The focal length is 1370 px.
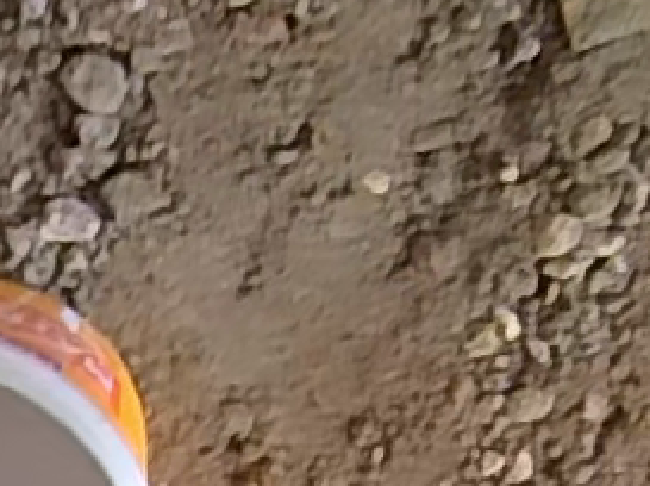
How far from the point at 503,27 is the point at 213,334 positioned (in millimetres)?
179

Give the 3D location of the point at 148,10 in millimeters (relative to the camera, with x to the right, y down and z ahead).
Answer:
(-71, -94, 562)

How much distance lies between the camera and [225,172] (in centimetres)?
57.6

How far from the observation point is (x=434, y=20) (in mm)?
579

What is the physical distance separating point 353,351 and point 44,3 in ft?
0.631

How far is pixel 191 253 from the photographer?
1.892ft

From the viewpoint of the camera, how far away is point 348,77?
0.579 metres

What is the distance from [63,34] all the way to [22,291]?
4.12 inches

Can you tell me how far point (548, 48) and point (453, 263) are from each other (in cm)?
10.0

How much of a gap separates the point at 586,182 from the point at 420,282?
0.274 feet

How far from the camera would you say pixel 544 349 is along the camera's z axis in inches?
23.35

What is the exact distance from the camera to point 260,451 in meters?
0.585

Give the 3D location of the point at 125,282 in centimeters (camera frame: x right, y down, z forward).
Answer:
(-8.3, 1.6, 57.0)

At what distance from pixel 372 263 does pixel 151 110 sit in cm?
11.4

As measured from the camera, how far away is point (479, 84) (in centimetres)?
58.6

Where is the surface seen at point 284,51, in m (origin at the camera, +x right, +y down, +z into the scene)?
(-0.017, -0.079, 0.573)

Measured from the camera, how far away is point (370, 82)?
0.580 m

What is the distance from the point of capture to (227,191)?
0.577 meters
